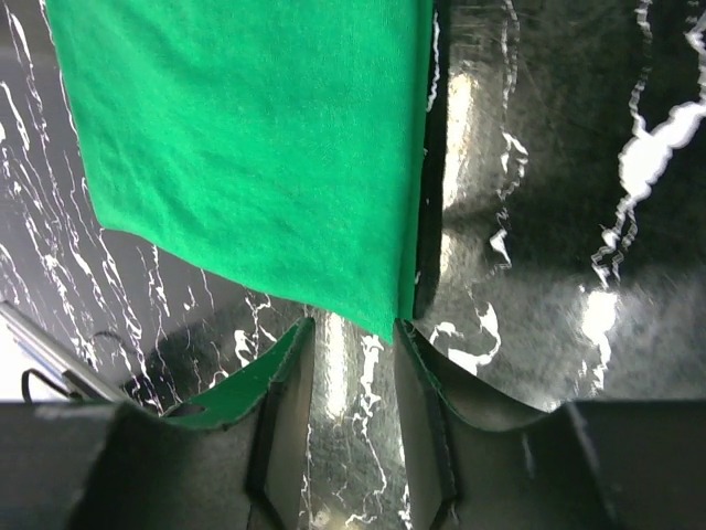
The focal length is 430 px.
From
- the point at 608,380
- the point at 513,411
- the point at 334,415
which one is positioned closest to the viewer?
the point at 513,411

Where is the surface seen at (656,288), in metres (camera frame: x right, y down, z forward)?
(0.093, 0.006, 0.132)

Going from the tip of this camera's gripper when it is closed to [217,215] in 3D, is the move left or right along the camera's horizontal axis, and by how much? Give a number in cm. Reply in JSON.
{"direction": "left", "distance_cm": 6.8}

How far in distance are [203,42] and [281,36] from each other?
0.131 ft

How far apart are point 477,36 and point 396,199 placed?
0.186ft

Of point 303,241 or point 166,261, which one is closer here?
point 303,241

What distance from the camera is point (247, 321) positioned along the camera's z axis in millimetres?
275

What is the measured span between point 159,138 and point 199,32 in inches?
2.70

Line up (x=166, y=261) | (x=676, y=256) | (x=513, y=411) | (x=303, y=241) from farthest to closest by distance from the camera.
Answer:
1. (x=166, y=261)
2. (x=303, y=241)
3. (x=676, y=256)
4. (x=513, y=411)

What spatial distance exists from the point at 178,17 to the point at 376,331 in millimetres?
151

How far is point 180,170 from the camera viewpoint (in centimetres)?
22.0

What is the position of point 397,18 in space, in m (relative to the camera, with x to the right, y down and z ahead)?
(0.012, -0.076, 0.130)

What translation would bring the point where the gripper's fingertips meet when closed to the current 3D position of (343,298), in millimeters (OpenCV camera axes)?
(-4, -7, 38)

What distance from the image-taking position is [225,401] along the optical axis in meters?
0.077

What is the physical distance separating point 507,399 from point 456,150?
0.097m

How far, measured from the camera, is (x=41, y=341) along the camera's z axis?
24.29 inches

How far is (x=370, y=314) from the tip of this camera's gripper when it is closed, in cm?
3.4

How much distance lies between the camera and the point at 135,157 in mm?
240

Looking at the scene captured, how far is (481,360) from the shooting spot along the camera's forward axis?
18.2 centimetres

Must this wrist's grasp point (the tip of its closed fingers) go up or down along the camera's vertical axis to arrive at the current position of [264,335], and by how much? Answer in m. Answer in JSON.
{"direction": "down", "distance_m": 0.021}

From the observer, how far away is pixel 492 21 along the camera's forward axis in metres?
0.127

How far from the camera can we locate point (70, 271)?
0.425 metres

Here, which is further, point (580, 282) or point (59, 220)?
point (59, 220)

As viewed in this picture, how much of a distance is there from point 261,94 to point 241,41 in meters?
0.020

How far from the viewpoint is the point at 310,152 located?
16.5cm

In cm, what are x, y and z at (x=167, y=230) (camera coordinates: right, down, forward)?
(-10.8, -2.2, 24.4)

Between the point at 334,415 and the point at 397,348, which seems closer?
the point at 397,348
